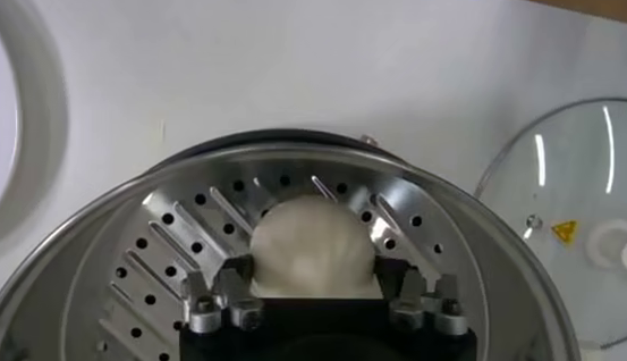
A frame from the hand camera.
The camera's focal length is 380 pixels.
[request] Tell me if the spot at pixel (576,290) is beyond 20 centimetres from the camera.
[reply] Yes.
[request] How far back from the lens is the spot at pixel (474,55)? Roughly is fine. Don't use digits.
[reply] Thirty-eight centimetres.
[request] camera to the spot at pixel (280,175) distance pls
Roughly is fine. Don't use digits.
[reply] Twenty-two centimetres.
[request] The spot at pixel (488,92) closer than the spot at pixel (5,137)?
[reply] No.
